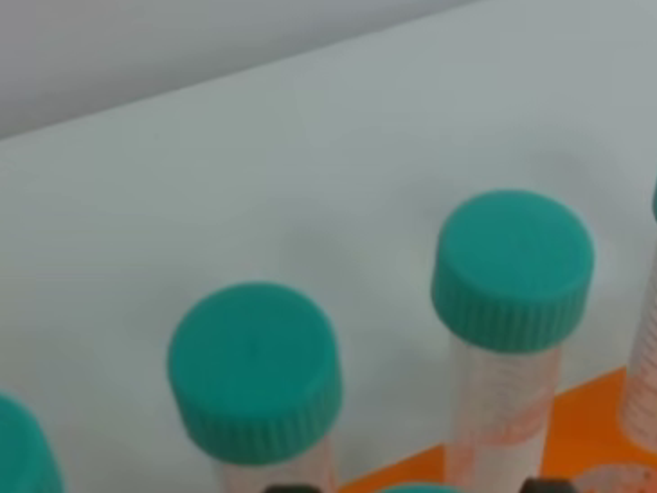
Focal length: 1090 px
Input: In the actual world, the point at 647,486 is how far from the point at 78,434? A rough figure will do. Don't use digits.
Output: One hundred fifty-three millimetres
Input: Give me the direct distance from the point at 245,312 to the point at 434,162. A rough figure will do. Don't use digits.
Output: Two hundred fifteen millimetres
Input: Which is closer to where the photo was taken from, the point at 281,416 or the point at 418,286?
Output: The point at 281,416
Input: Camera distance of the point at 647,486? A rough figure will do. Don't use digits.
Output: Two hundred forty-nine millimetres
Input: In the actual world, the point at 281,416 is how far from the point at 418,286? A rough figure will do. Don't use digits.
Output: One hundred eighty-one millimetres
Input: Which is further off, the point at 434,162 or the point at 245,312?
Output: The point at 434,162
